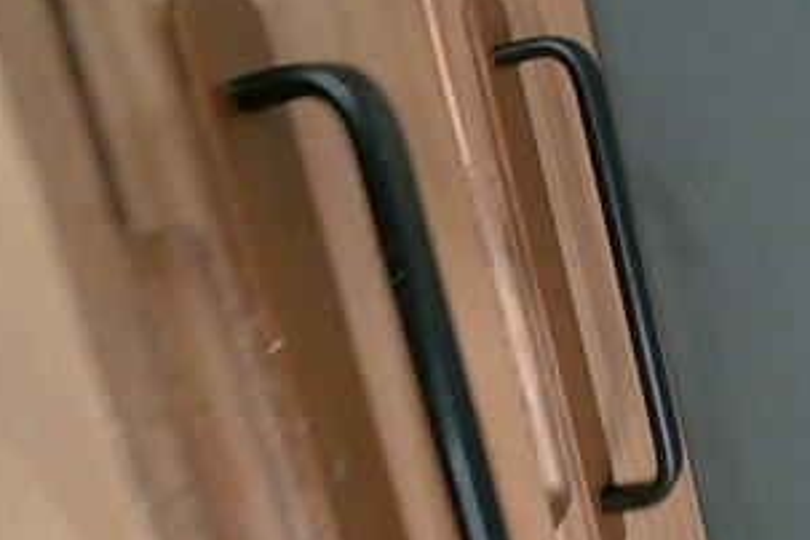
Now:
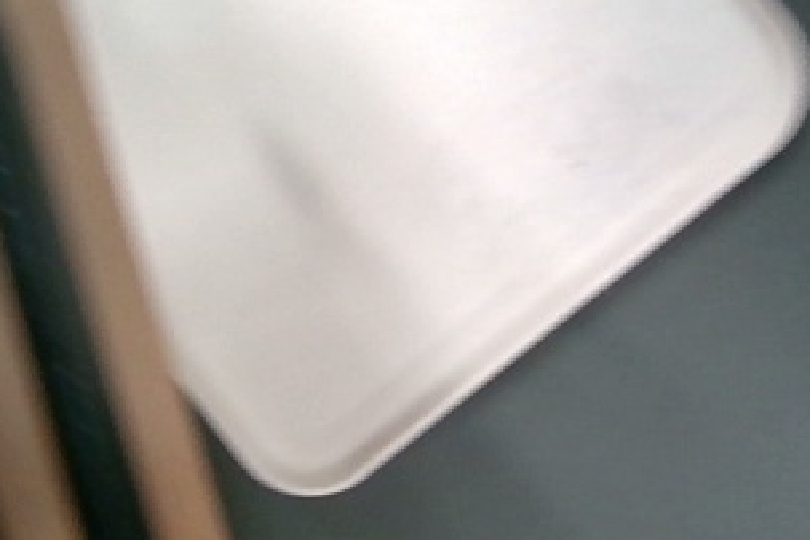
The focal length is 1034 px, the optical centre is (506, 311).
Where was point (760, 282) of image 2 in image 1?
out of view
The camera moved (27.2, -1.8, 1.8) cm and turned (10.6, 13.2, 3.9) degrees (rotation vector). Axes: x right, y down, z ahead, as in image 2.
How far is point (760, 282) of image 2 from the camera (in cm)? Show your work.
In image 1: out of view, so can't triangulate
Estimated depth: about 39.7 cm
